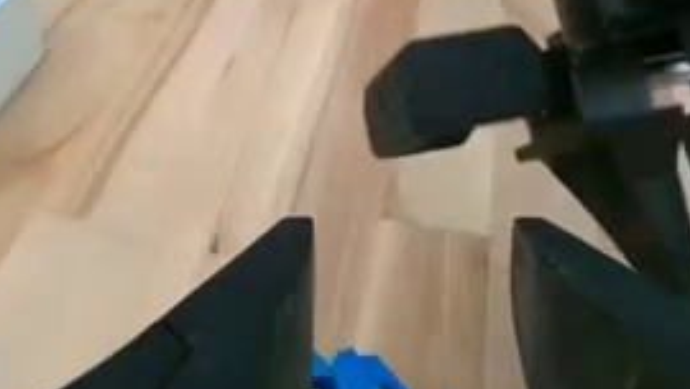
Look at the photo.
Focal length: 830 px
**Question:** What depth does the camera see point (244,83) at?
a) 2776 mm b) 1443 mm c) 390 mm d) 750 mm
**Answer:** c) 390 mm

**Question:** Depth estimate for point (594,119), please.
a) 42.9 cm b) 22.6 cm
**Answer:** b) 22.6 cm

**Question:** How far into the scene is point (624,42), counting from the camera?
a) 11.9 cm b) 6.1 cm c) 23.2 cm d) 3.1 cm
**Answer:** c) 23.2 cm

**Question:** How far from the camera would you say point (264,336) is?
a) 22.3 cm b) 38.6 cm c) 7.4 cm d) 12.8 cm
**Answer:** c) 7.4 cm

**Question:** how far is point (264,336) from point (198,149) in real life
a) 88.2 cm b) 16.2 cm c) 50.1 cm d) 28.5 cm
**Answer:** d) 28.5 cm

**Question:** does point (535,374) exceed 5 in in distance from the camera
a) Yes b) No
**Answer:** b) No

